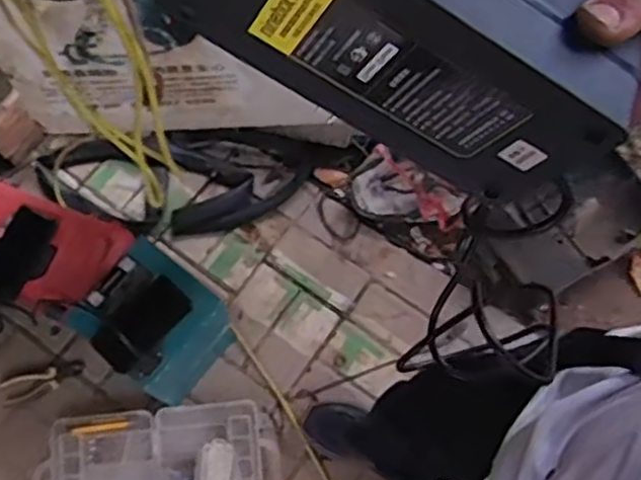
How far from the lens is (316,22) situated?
1.024 ft

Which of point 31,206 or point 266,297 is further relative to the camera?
point 266,297

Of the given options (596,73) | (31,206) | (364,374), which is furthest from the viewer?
(364,374)

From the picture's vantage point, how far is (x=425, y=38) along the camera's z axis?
0.994 ft

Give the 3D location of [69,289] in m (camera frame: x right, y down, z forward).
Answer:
(-0.438, 0.086, 1.300)

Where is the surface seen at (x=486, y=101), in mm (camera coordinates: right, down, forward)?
(70, -59, 325)

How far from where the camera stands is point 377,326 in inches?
58.21

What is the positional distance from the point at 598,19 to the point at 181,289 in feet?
2.952

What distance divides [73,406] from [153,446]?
16.8 centimetres

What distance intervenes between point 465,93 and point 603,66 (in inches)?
2.26

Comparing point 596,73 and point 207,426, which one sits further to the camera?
point 207,426

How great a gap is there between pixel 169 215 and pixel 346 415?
1.715 feet

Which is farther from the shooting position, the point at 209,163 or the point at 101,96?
the point at 209,163

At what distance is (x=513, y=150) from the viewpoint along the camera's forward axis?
1.130 ft

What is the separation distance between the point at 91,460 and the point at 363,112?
117.0cm

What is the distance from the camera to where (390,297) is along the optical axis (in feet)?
4.936

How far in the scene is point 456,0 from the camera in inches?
11.43

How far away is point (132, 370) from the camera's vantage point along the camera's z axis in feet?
3.585

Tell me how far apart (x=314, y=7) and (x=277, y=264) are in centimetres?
120.4

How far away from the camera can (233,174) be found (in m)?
1.528

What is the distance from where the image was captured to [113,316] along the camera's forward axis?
3.709 feet

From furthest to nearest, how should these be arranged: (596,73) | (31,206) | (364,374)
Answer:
(364,374) → (31,206) → (596,73)

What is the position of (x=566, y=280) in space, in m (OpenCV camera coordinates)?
(0.487, 0.080, 1.518)
